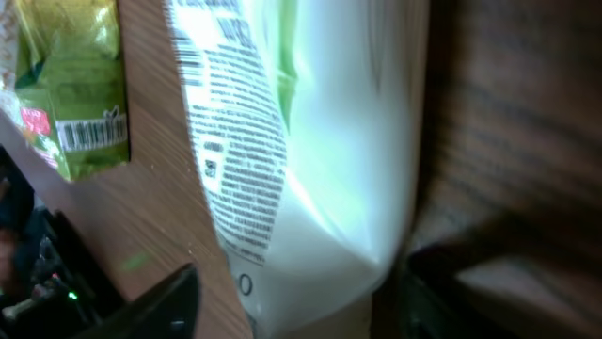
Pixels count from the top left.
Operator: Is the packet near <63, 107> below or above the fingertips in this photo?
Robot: The packet near <63, 107> appears above the fingertips in the photo.
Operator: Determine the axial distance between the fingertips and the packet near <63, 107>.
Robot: Around 0.089 meters to go.
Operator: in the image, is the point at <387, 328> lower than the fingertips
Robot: Yes.
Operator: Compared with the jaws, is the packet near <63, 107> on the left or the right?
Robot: Looks like left.
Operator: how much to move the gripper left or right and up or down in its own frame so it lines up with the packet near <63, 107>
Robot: Go 0.127 meters left and 0.033 meters up.
